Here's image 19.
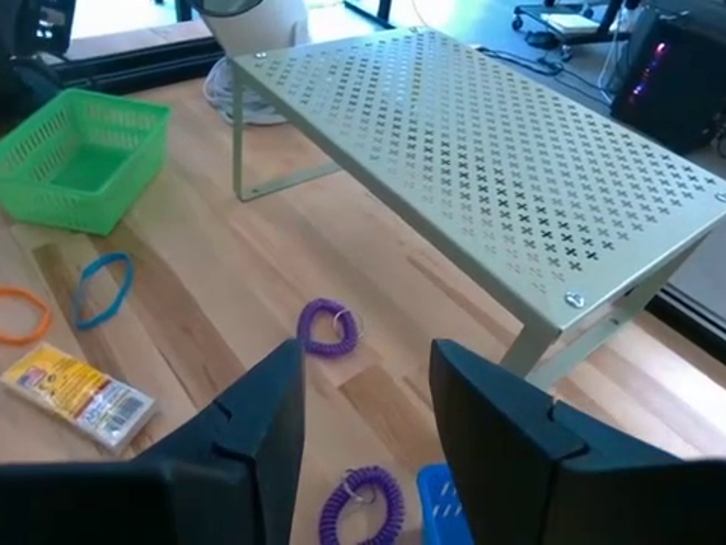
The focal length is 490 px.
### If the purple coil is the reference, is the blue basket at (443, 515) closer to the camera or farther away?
Closer.

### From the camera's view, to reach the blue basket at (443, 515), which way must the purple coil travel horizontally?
Right.

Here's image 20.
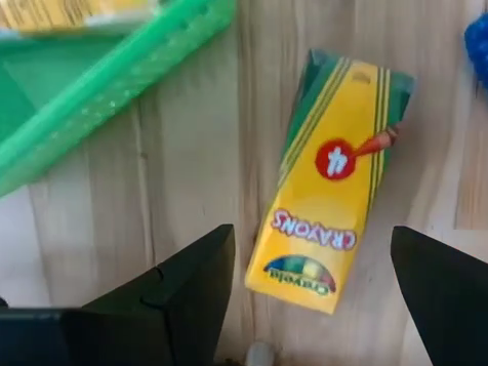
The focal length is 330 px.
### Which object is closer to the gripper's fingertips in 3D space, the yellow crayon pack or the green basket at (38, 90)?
The yellow crayon pack.

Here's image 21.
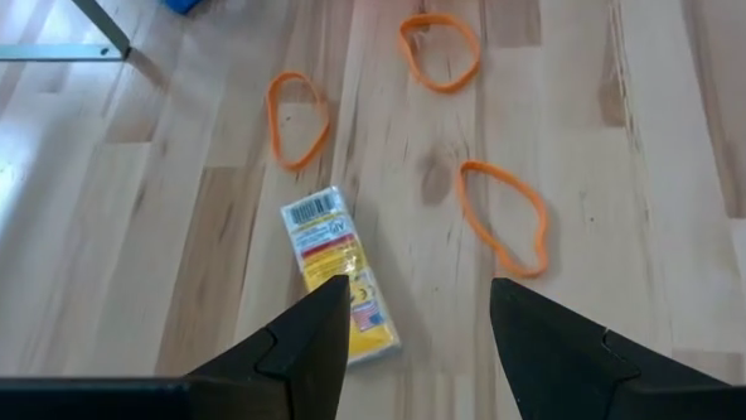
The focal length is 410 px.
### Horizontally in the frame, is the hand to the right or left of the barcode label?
Right.

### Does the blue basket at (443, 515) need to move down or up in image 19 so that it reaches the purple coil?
Up.

